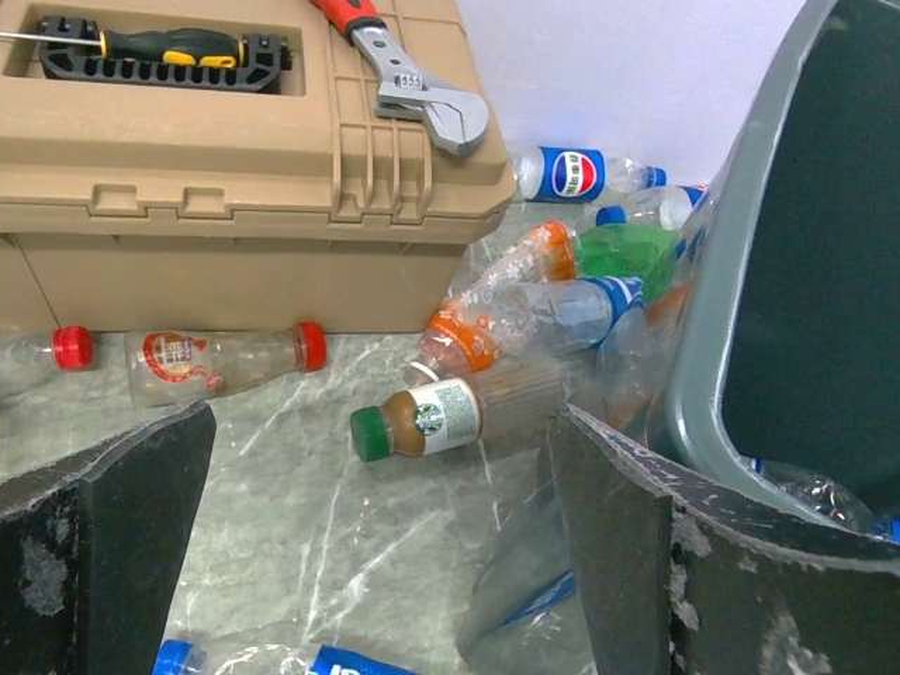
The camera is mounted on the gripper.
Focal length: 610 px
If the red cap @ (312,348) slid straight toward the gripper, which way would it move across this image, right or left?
right

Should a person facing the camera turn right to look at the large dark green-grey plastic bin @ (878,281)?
no

